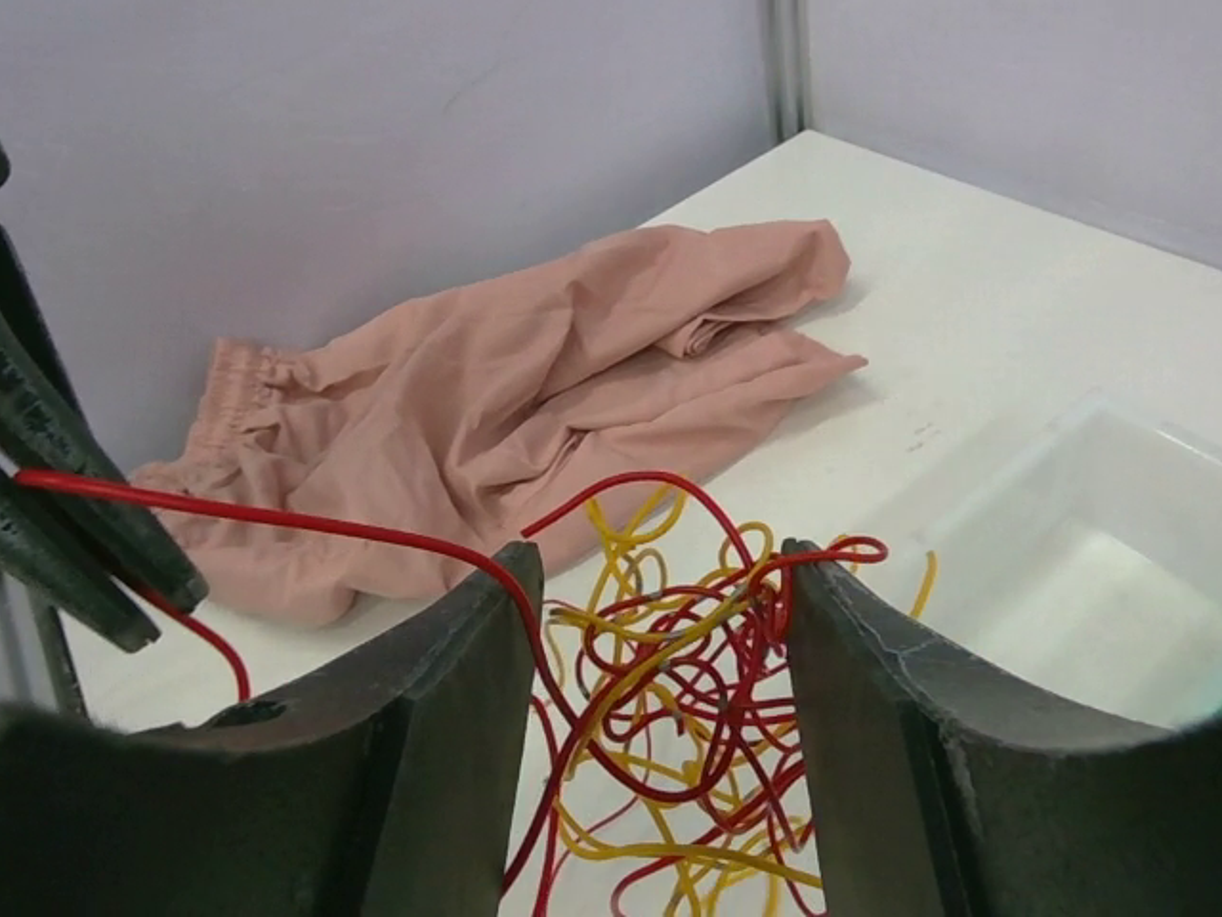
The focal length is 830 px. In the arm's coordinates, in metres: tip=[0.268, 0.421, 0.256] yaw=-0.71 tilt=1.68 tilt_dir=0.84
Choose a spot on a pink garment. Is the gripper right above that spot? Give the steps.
Pink garment: at (589, 367)
Where the gripper would land: below the image
Error right in the image ~ -0.081 m
Error up in the image ~ 0.331 m
Image right, in the arm's axes = (cos(yaw), sin(yaw)) = (cos(-0.71), sin(-0.71)) = (0.758, -0.652)
Image up, in the arm's axes = (-sin(yaw), cos(yaw)) = (0.652, 0.758)
Move = error right * image right + error up * image up = -0.081 * (0.758, -0.652) + 0.331 * (0.652, 0.758) = (0.154, 0.304) m
New position = tip + move = (0.268, 0.421) + (0.154, 0.304) = (0.422, 0.725) m
Length of the move = sqrt(0.154**2 + 0.304**2) = 0.341 m
Lined up (within 0.02 m)? 0.341 >= 0.02, so no
